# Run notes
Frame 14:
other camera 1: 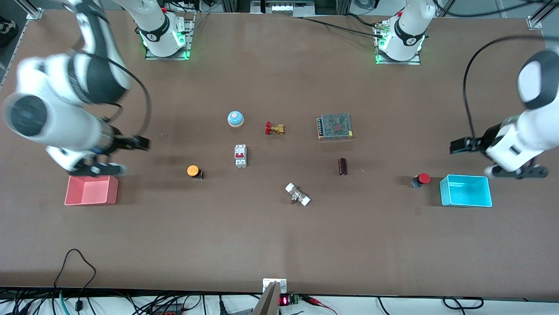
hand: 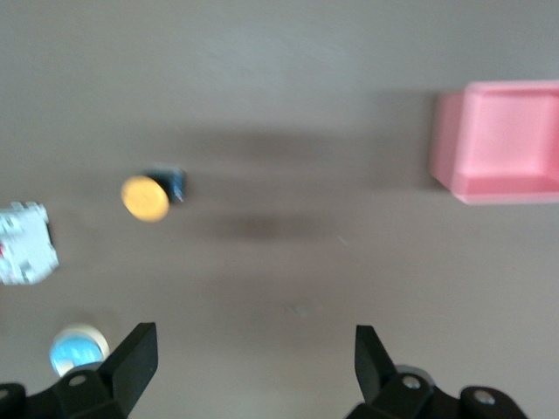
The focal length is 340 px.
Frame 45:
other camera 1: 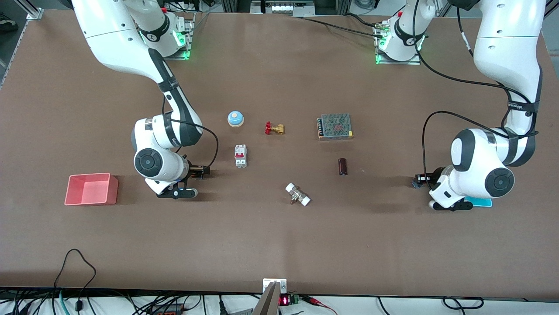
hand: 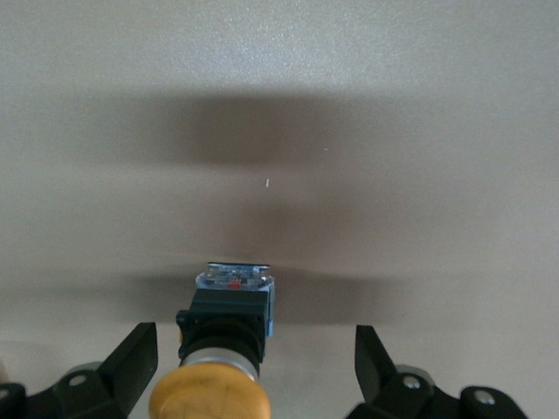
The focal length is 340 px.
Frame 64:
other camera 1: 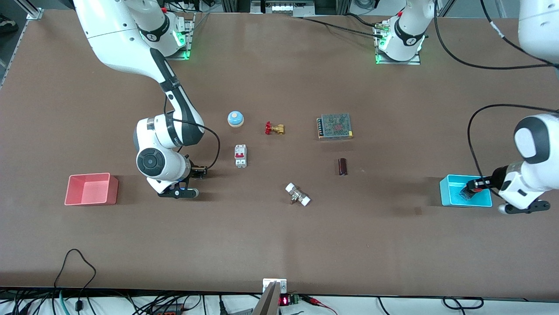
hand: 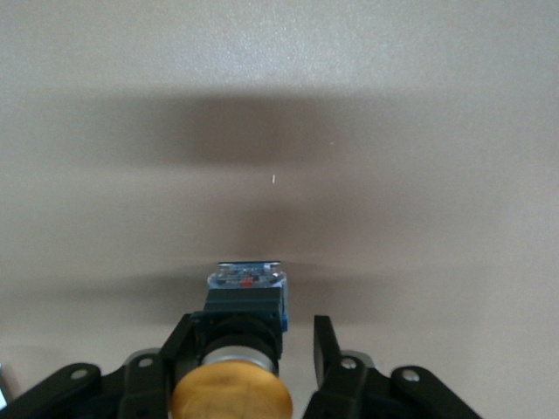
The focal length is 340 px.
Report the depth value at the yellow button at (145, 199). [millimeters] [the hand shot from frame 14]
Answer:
approximately 308 millimetres
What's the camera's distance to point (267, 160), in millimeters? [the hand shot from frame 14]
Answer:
approximately 380 millimetres
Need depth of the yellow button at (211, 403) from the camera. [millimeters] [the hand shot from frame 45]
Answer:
approximately 96 millimetres
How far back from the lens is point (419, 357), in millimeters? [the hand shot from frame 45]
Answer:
approximately 191 millimetres
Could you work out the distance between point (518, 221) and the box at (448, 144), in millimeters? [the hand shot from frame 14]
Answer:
approximately 154 millimetres
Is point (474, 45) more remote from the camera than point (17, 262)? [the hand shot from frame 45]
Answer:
nope
